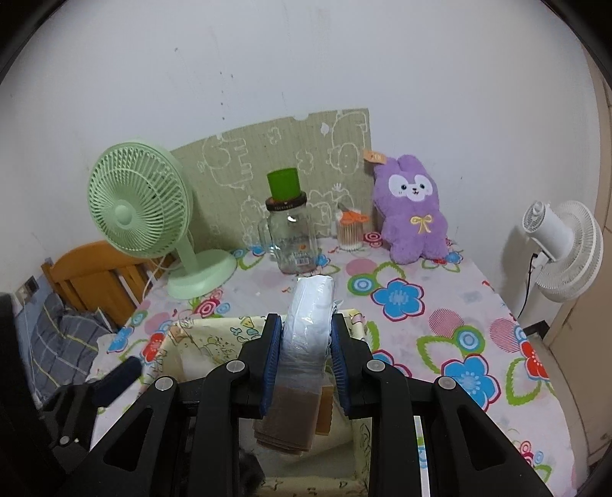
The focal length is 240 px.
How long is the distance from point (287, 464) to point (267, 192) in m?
0.494

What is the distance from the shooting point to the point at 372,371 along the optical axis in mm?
70

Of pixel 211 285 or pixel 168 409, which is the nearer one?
pixel 168 409

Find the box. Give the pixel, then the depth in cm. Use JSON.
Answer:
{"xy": [214, 332], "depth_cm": 22.3}

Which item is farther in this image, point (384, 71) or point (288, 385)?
point (384, 71)

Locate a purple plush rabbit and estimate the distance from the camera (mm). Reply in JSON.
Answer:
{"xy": [412, 210], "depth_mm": 382}

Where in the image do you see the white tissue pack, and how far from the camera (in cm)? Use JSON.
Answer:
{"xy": [310, 328], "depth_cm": 10.8}

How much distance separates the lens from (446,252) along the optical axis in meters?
0.394

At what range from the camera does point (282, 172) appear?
0.362m

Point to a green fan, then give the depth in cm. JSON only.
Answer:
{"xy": [140, 206], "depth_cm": 28.6}

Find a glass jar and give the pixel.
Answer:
[293,237]

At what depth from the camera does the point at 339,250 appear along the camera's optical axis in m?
0.490

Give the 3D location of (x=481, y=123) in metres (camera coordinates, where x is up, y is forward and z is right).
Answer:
(0.332, 0.370, 0.426)

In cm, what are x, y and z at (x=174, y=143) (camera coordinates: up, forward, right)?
(27.7, 44.1, -30.3)

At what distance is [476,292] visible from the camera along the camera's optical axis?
30.6 cm

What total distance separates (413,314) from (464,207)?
0.380 meters

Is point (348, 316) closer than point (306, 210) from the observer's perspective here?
Yes

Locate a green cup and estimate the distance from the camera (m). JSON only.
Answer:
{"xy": [284, 183], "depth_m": 0.366}

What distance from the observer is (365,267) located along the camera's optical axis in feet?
1.385

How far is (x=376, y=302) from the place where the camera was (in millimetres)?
341

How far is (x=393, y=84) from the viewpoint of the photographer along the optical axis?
359mm

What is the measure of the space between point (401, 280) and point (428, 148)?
1.010 ft

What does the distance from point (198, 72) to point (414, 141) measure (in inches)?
19.65
